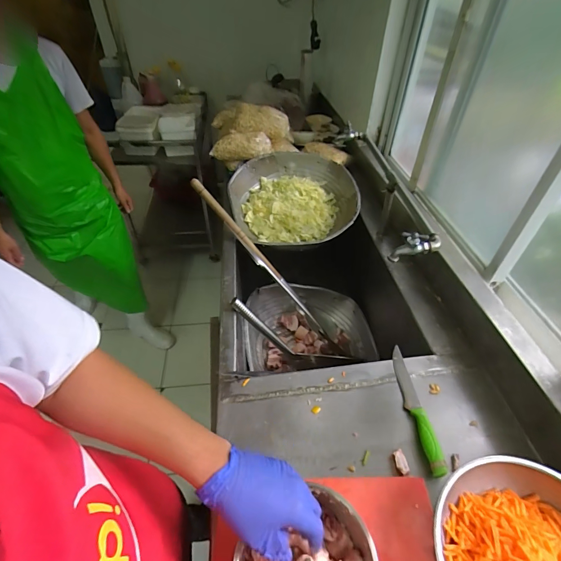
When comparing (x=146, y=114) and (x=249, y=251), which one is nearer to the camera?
(x=249, y=251)

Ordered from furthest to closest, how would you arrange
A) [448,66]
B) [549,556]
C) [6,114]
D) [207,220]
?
[207,220] > [6,114] > [448,66] > [549,556]

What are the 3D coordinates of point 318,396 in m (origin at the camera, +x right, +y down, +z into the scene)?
(0.082, 0.246, 0.692)

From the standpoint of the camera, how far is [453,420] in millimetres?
639

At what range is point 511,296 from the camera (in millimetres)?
809

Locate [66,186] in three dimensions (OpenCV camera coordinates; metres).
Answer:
(-0.812, -0.356, 1.239)

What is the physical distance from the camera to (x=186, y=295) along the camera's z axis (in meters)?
2.02

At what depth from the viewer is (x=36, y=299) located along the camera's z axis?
336mm

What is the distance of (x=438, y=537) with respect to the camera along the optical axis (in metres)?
0.45

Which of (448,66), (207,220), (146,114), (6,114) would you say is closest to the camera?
(448,66)

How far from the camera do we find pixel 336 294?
4.164ft

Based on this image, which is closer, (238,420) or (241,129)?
(238,420)

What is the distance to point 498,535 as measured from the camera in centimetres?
46.9

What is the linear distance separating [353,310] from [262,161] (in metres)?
0.70

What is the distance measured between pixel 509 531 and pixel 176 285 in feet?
6.41

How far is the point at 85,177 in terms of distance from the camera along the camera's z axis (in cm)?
130.0

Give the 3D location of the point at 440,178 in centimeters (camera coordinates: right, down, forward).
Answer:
(53.9, -34.2, 109.7)

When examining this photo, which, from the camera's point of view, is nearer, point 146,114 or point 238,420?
point 238,420

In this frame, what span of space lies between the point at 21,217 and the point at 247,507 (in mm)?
1401

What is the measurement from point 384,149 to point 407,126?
0.459ft

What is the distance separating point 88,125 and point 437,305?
1.44 m

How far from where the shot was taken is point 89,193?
4.342 feet

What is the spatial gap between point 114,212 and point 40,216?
0.27 metres
